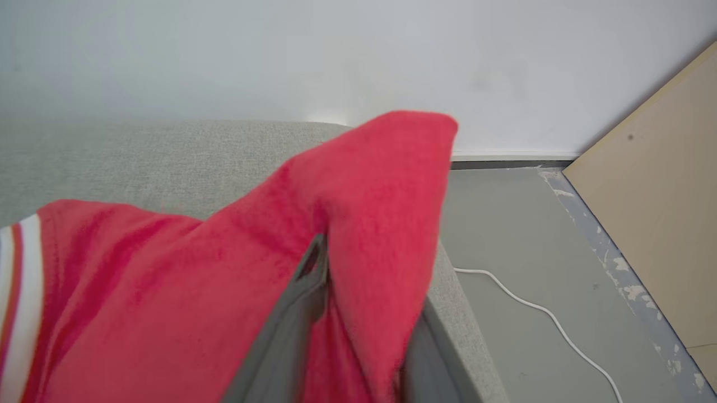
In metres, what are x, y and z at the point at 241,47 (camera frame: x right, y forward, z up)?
(-0.173, 0.409, 0.229)

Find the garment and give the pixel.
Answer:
[185, 290]

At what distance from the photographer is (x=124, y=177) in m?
0.219

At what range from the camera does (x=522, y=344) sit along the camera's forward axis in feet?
2.193

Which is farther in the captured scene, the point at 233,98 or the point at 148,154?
the point at 233,98

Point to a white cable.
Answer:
[550, 313]

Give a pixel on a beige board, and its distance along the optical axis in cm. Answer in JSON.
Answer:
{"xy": [661, 196], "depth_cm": 67.7}

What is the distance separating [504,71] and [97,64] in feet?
2.321

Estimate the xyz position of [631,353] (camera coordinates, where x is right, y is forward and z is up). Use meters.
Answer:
(0.703, 0.656, -0.394)

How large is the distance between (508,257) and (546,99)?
1.450 ft

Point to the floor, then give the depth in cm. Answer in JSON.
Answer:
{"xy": [515, 235], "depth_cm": 85.6}

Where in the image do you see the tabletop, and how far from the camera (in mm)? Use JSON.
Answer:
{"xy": [139, 162], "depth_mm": 233}

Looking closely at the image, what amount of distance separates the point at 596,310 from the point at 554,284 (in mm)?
139

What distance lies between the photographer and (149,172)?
8.95 inches

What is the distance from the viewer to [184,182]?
0.228 metres

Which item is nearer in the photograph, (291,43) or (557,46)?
(291,43)

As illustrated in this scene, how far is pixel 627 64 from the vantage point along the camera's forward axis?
23.80 inches

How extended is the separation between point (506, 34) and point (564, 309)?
28.59 inches

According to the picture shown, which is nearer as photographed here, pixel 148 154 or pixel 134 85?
pixel 148 154

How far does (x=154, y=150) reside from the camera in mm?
246

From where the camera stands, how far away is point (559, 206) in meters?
0.969

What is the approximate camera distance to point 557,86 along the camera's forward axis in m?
0.627
